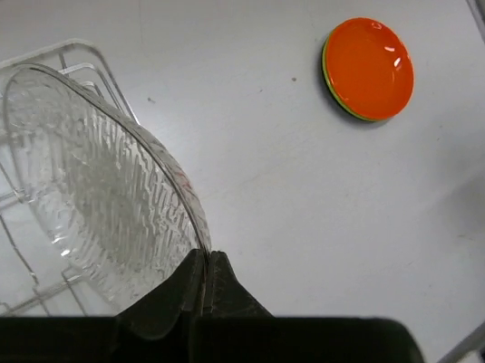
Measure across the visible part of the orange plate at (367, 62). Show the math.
Physical size ≈ 15.1 cm
Edges: (340, 24), (398, 112)
Size in pixels = √((398 - 340)² + (112 - 24)²) = 105 px
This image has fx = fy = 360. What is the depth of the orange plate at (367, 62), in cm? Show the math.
Distance = focal length × physical size / size in pixels = 360 × 15.1 / 105 = 51.8 cm
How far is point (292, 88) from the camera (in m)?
0.50
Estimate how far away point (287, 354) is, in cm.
3.1
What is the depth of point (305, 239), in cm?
48.9
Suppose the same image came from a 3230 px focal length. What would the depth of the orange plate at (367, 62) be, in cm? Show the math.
Distance = focal length × physical size / size in pixels = 3230 × 15.1 / 105 = 464.5 cm
